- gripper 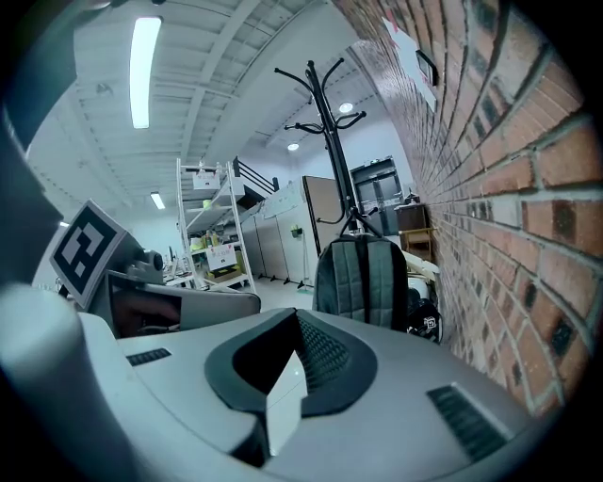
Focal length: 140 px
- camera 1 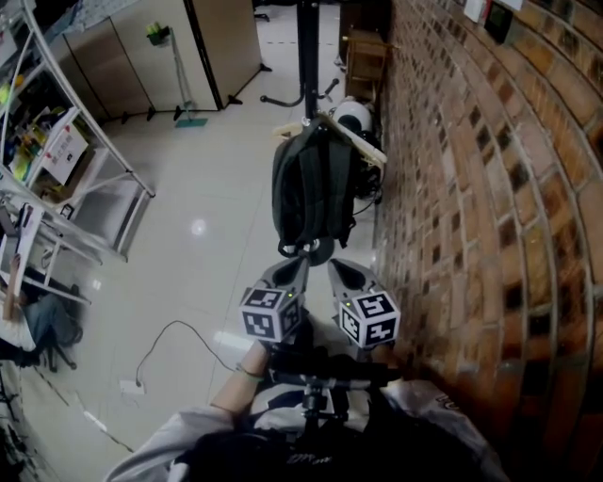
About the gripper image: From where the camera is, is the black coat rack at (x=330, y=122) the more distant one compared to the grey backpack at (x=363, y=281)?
yes
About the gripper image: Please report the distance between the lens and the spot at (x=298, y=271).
~8.1 feet
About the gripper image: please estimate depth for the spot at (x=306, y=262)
~7.5 feet
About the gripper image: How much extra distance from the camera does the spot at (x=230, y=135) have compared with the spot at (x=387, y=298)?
~4.8 feet
